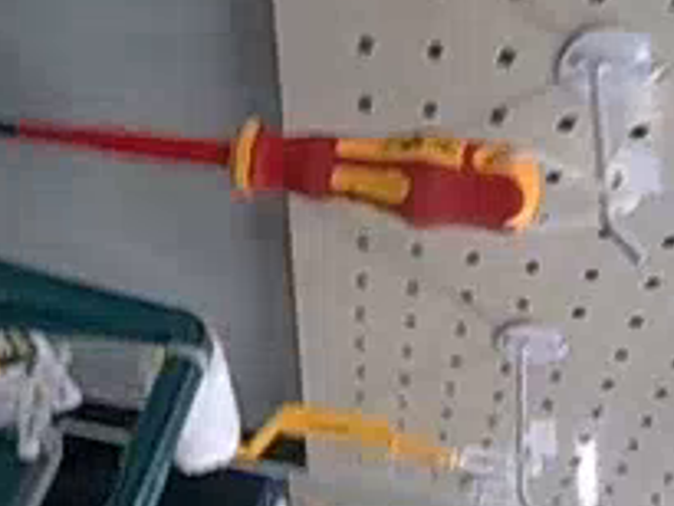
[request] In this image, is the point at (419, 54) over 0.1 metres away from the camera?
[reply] yes
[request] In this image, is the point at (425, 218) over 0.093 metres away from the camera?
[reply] yes
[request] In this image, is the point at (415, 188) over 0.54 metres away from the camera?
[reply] no
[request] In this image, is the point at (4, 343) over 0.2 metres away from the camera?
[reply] yes
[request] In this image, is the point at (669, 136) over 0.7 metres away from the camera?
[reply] no
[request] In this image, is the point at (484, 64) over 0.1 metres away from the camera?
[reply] yes
